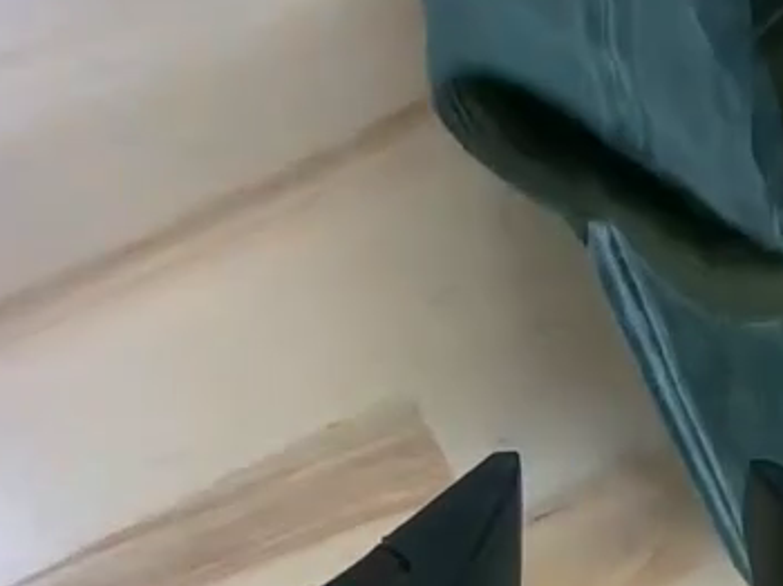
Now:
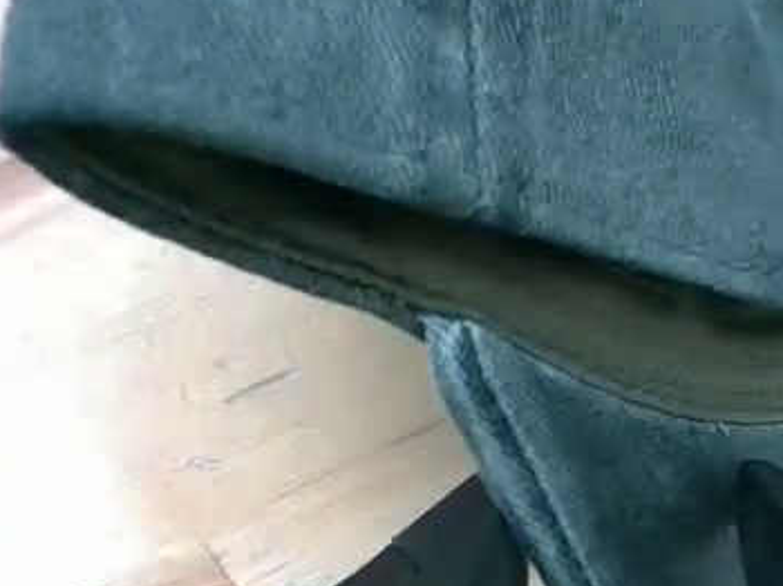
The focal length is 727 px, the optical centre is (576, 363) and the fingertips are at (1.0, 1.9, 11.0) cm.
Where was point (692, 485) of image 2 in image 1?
[713, 356]
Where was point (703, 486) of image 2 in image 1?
[714, 353]
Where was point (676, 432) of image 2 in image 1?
[703, 318]
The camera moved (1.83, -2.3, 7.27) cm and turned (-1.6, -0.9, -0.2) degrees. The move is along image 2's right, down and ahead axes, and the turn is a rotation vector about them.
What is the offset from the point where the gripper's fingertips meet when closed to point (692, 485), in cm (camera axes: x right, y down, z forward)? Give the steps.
In image 1: (713, 356)
Lens distortion: small
Corrected for the turn = (713, 356) rotated by (1.6, 0.9, 0.2) degrees = (725, 336)
Disparity in y = 336 - 485 = -149 px
Pixels from centre = 336 - 363 = -27 px
Depth = (focal length · move down - pixels from centre · move ahead) / disparity = (727 · (-2.3) - (-27) · 7.27) / (-149) = (-1672.1 - (-196.29)) / (-149) = -1475.81 / (-149) = 9.9 cm
Right of the camera = (x - centre x) · depth / focal length = (692 - 576) · 9.9 / 727 = 1.6 cm
Down from the camera = (y - centre y) · depth / focal length = (485 - 363) · 9.9 / 727 = 1.7 cm
From the fingertips = (right, down, depth) - fingertips = (1.6, 1.7, 9.9) - (1.0, 1.9, 11.0) = (0.6, -0.2, -1.1) cm
If I closed now, would that point be between the fingertips? yes
